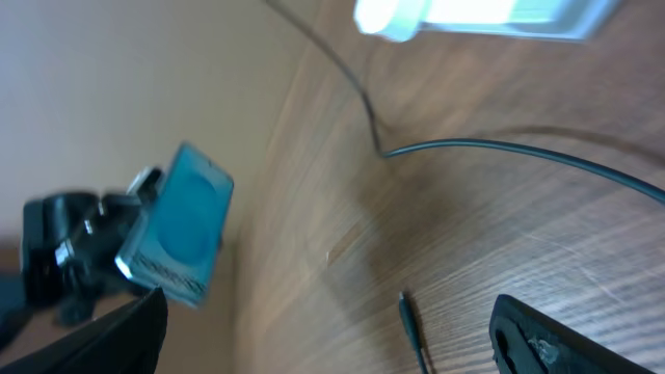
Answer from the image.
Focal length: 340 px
**Question:** closer to camera: the spot at (350, 139) or the spot at (502, 304)?
**Answer:** The spot at (502, 304)

**Question:** Camera-to-spot at (547, 245) range? Use inches.
**Answer:** 6.2 inches

**Question:** How far is the spot at (160, 278) from me, looking through this camera? Use inches.
**Answer:** 9.6 inches

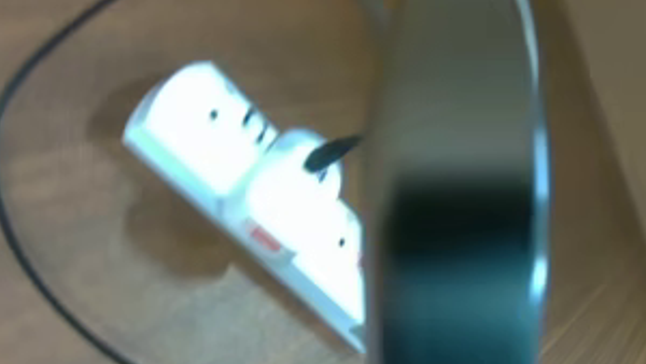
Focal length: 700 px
**Question:** closer to camera: the spot at (199, 5) or the spot at (153, 132)?
**Answer:** The spot at (153, 132)

**Question:** Camera-to-spot at (162, 143) range? Use inches.
**Answer:** 14.8 inches

**Question:** How far is the spot at (222, 276) from me, looking through this camera? Use inches.
**Answer:** 15.8 inches

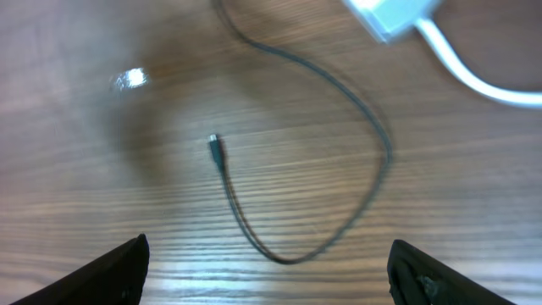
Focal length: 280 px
**Question:** Camera-to-spot at (201, 75) range? Use inches.
**Answer:** 11.6 inches

**Question:** How far is the spot at (14, 18) from me, looking through this camera? Use inches.
**Answer:** 13.9 inches

